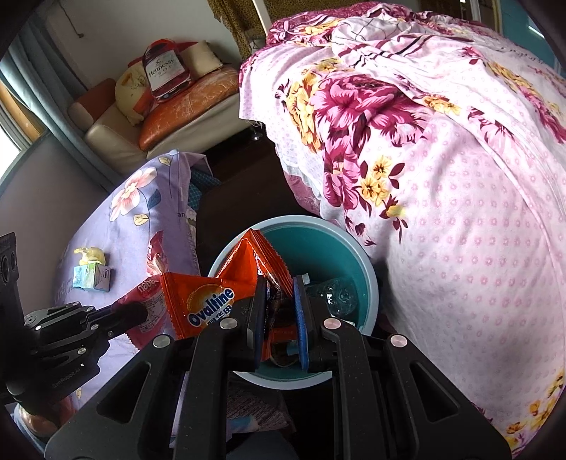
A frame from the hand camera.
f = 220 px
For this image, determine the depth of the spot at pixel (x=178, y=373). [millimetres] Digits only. 60
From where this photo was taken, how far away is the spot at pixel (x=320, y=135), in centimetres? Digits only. 26.9
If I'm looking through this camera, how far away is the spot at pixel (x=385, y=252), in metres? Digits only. 0.235
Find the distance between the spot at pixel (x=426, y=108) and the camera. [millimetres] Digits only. 176
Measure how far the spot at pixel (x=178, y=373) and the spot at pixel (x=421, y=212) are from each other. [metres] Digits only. 0.189
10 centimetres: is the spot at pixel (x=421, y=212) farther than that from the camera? yep
